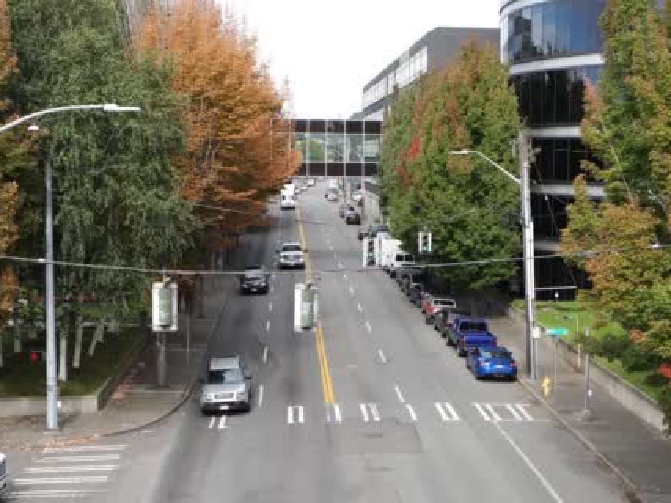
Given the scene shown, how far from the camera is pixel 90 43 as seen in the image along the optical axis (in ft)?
111

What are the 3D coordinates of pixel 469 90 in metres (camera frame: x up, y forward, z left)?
(8.69, 56.32, -7.21)

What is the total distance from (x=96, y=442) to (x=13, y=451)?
245cm

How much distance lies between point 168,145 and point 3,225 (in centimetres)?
705

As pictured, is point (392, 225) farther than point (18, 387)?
Yes

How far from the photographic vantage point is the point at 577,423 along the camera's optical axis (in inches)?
1319

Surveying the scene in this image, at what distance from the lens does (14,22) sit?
115ft

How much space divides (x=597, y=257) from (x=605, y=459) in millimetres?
8342

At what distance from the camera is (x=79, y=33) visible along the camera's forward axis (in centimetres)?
3414

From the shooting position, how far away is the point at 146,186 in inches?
1398

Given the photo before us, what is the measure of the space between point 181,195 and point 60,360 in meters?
8.12

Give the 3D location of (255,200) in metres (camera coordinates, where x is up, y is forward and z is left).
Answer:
(2.73, 56.24, 4.28)

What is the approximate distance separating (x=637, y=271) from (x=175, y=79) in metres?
26.6

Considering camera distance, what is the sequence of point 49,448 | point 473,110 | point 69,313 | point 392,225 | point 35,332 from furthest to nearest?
point 392,225 > point 473,110 > point 35,332 > point 69,313 > point 49,448

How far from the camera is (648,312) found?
21.3 metres

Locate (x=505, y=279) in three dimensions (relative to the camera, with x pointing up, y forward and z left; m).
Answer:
(-1.45, 54.89, -8.93)

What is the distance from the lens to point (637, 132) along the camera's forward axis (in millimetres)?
24632

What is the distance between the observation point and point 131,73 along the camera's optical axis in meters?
35.8

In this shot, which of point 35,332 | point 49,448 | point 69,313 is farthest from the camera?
point 35,332

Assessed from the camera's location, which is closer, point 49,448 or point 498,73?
point 49,448

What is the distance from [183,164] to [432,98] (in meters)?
26.6

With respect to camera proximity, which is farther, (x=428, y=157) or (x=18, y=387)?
(x=428, y=157)

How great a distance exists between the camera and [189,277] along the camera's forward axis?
143ft
